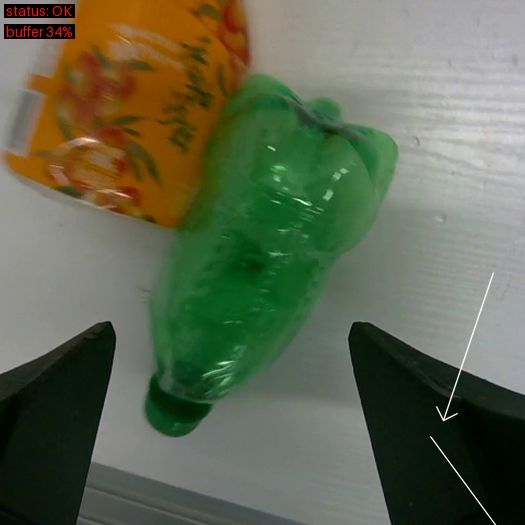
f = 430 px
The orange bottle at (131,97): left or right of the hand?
Left
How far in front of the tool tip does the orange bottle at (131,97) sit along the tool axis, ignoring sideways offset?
3.3 centimetres
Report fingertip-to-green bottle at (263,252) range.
3.8 centimetres
